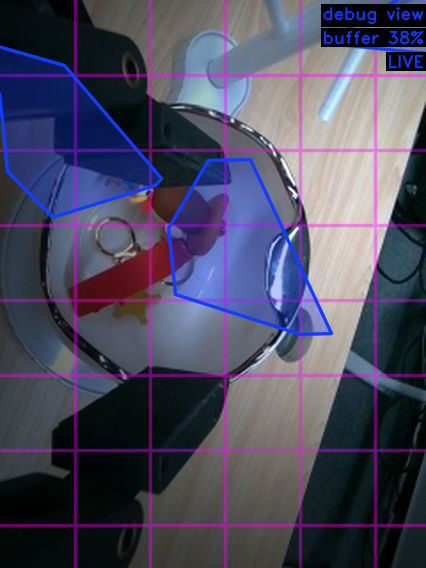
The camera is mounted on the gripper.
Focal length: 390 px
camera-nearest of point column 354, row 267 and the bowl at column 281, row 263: The bowl at column 281, row 263
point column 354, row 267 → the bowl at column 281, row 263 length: 0.250 m
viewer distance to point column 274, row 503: 0.360 m
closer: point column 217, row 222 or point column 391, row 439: Point column 217, row 222
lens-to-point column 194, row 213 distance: 0.216 m
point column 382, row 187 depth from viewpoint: 0.406 m
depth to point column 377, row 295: 1.521 m
